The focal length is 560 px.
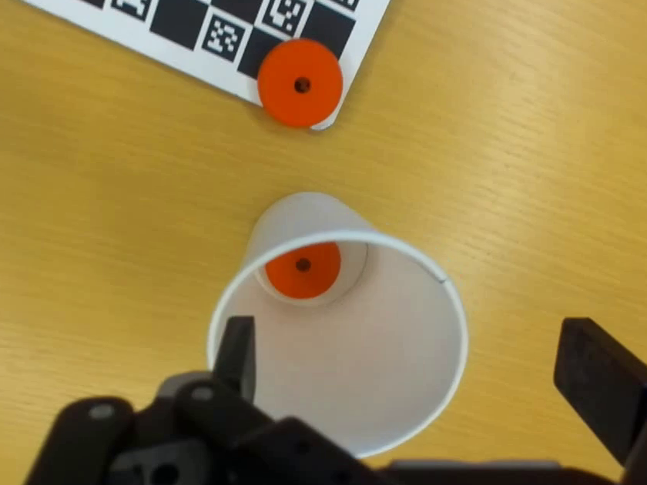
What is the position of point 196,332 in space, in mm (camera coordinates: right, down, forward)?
(-69, 49, 300)

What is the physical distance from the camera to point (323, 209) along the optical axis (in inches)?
8.78

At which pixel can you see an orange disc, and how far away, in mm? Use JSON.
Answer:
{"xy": [303, 275], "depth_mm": 285}

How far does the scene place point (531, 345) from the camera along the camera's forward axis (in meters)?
0.330

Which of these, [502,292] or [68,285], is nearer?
[68,285]

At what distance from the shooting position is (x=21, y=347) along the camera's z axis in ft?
0.955

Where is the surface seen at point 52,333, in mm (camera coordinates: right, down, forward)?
(-142, 48, 290)

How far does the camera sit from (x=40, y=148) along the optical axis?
0.849 feet

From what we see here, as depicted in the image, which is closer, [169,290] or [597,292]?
[169,290]

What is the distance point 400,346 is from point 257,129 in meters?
0.121

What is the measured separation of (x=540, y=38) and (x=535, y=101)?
1.13 inches

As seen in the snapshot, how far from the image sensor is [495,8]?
265 mm

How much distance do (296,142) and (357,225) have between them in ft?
0.321

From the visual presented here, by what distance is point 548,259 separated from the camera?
312 millimetres

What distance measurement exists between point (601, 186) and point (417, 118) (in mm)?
107

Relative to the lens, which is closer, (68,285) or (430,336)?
(430,336)

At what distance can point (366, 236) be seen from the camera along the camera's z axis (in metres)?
0.174

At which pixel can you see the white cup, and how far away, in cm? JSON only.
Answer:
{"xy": [376, 348], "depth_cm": 24.5}

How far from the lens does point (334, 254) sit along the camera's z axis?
28.3cm
